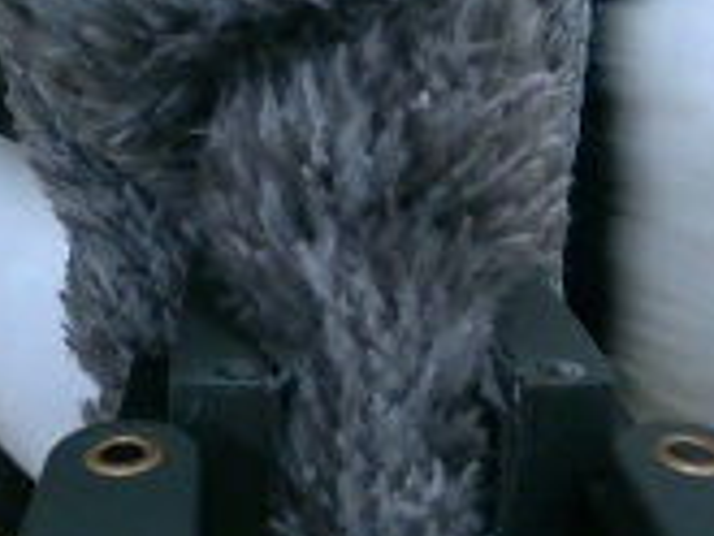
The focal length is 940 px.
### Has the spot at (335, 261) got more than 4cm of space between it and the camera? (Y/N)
Y

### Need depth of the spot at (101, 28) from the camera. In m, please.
roughly 0.072m

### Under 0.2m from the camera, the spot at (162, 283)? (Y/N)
Y

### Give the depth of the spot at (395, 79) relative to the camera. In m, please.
roughly 0.075m

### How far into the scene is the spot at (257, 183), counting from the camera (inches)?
roughly 3.0in

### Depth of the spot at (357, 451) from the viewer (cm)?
roughly 7.7cm

